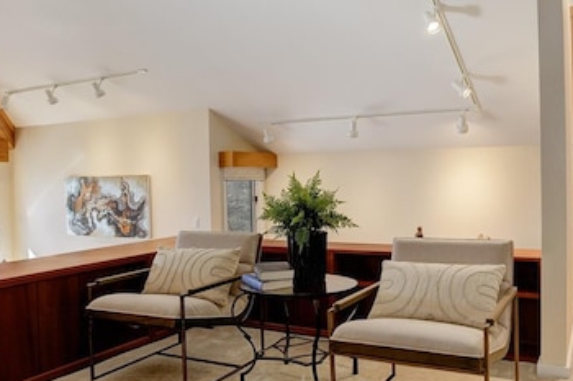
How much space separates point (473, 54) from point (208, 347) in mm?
3016

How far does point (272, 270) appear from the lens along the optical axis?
10.4 feet

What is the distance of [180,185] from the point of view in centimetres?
634

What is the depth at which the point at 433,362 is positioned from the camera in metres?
2.10

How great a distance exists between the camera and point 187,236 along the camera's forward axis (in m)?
3.75

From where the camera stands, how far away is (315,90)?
5.21m

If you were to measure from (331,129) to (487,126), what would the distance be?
5.67ft

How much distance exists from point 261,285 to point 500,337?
4.29 ft

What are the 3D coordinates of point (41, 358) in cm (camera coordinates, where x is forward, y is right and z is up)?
(341, -141, -99)

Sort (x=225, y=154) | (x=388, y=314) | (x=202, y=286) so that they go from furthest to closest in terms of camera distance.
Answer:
(x=225, y=154), (x=202, y=286), (x=388, y=314)

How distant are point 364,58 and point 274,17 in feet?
2.78

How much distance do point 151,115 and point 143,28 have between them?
1.84m

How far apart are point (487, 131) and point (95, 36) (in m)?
3.91

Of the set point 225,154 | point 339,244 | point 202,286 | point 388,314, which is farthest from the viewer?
point 225,154

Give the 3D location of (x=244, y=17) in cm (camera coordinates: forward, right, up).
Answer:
(432, -32, 140)

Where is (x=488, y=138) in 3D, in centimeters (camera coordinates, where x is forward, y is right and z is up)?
(541, 219, 57)

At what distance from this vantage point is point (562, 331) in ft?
8.73

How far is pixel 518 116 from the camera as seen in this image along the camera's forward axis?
4885 mm

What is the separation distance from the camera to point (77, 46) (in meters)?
5.36

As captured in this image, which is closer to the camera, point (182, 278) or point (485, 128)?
point (182, 278)

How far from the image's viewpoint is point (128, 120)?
22.3ft

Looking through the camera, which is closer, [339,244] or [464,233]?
[339,244]

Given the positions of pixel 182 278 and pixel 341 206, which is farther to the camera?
pixel 341 206
